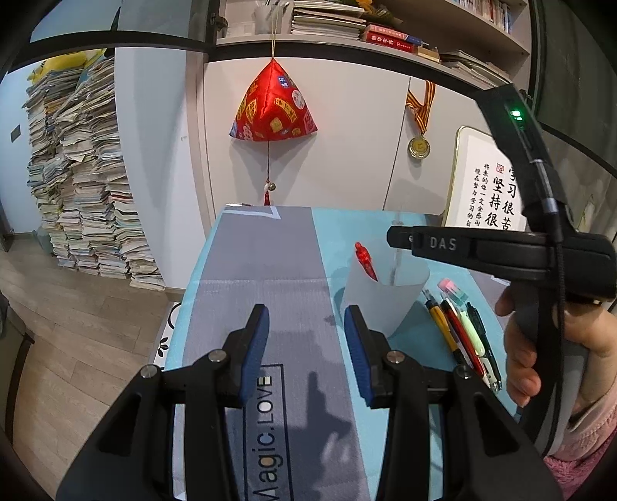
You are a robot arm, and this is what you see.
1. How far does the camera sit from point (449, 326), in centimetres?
~24.9 cm
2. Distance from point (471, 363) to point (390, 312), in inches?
~5.4 in
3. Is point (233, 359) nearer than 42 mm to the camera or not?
no
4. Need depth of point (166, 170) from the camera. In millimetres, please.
~511 mm
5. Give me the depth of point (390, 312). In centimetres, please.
~20.7 cm
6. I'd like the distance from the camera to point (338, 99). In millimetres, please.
~487 mm
